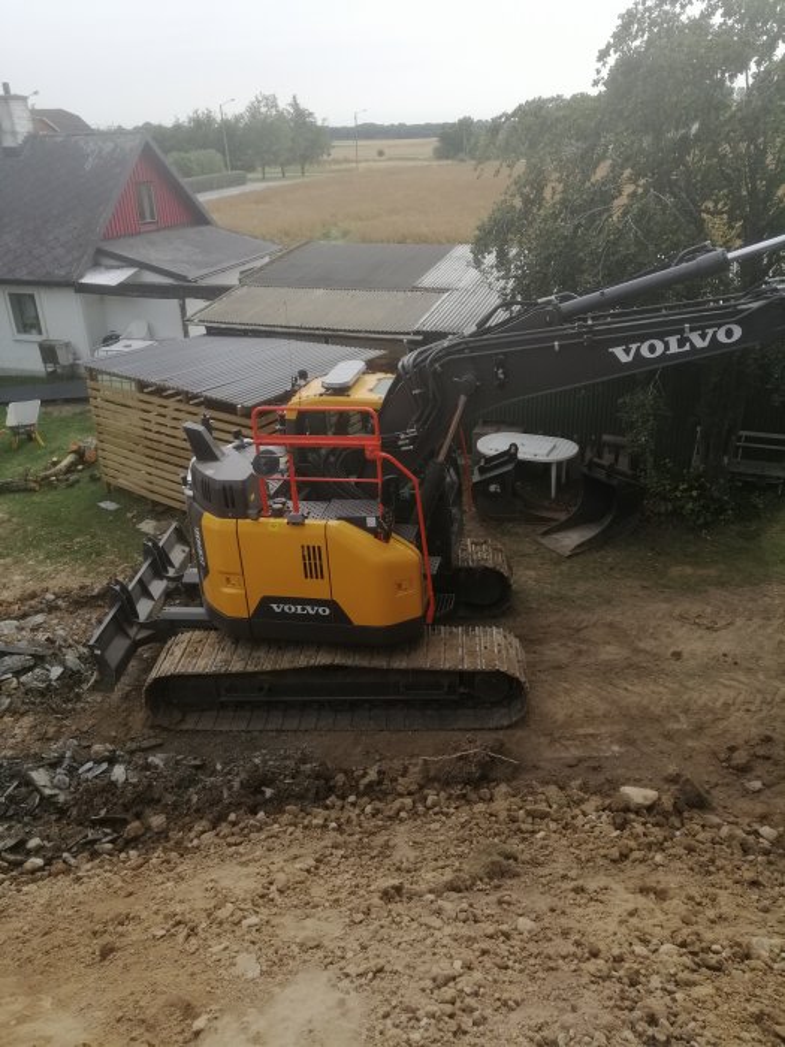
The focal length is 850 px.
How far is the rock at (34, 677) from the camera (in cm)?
907.8
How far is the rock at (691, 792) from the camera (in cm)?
702.7
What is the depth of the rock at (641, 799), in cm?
699.4
